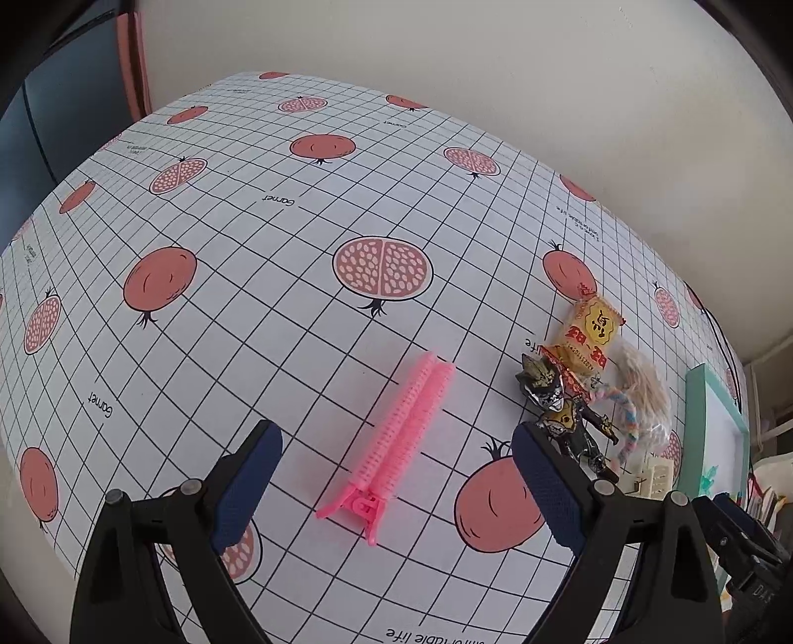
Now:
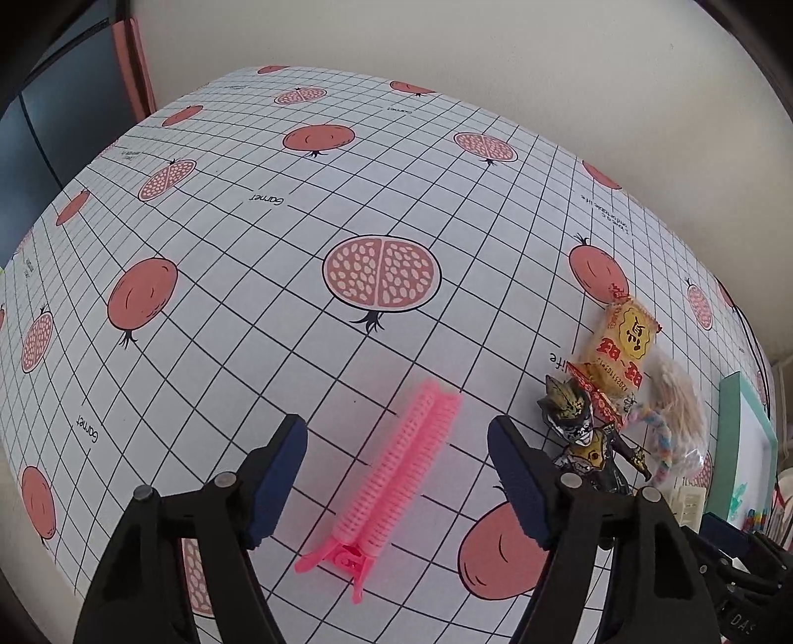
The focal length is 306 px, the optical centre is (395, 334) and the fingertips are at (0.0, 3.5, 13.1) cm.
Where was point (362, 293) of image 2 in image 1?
[367, 284]
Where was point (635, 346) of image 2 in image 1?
[600, 333]
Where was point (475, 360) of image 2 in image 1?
[462, 341]
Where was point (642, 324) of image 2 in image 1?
[606, 316]
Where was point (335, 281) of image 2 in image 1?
[344, 273]
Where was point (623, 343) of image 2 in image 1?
[588, 330]
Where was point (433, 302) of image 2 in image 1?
[427, 293]
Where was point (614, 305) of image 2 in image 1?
[581, 301]
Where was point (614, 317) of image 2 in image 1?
[581, 310]
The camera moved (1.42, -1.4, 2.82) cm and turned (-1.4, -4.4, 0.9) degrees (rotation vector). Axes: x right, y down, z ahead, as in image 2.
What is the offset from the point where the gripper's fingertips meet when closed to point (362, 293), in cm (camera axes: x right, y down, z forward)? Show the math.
Same point in image 1: (367, 284)
Lens distortion: small
With the camera's turn undone = (367, 284) rotated by (1.4, 4.4, -0.9) degrees = (390, 277)
Disparity in x = 390 - 362 = 28 px
Pixels from centre = 390 - 395 = -5 px
Depth = (focal length * move right - pixels from centre * move ahead) / disparity = (306 * 1.42 - (-5) * 2.82) / 28 = (434.52 - (-14.1)) / 28 = 448.62 / 28 = 16.0 cm
Right of the camera = (x - centre x) * depth / focal length = (362 - 395) * 16.0 / 306 = -1.7 cm
Down from the camera = (y - centre y) * depth / focal length = (293 - 334) * 16.0 / 306 = -2.1 cm
From the fingertips = (right, down, depth) - fingertips = (-1.7, -2.1, 16.0) - (0.0, 3.5, 13.1) = (-1.7, -5.6, 2.9) cm
If I closed now, would that point be between the fingertips? no
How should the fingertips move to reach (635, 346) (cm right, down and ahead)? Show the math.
Same point in image 1: (600, 333)
Lens distortion: too large to triangulate
Depth by eye ≈ 14.4 cm
Right of the camera ≈ 14.7 cm
Down from the camera ≈ 0.7 cm
From the fingertips = (right, down, depth) - fingertips = (14.7, 0.7, 14.4) - (0.0, 3.5, 13.1) = (14.7, -2.8, 1.3) cm
If I closed now, would that point be between the fingertips? no
